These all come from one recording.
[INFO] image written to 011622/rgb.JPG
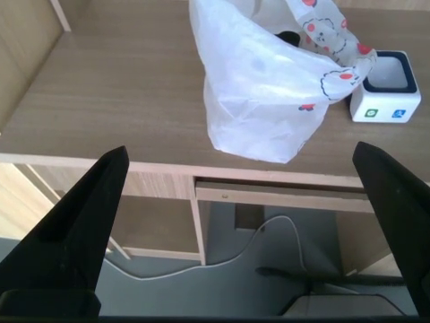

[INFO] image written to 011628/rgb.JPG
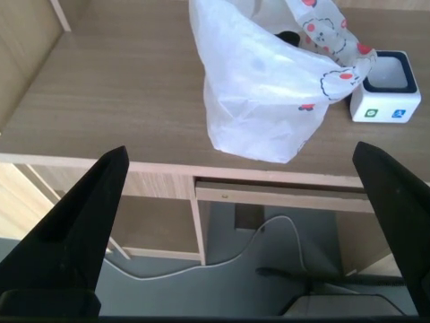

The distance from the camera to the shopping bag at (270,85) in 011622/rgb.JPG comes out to 14.1 inches.
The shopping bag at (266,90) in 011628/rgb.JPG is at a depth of 14.3 inches.
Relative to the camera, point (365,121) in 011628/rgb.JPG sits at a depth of 19.9 inches.
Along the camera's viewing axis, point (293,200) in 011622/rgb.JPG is 22.0 inches out.
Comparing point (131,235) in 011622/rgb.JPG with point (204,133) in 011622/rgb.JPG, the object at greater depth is point (131,235) in 011622/rgb.JPG.
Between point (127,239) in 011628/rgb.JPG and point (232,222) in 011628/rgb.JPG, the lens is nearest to point (127,239) in 011628/rgb.JPG.
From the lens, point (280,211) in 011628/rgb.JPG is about 46.9 inches away.
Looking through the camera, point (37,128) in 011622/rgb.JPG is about 19.3 inches away.
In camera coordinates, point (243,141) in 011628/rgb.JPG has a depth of 16.7 inches.
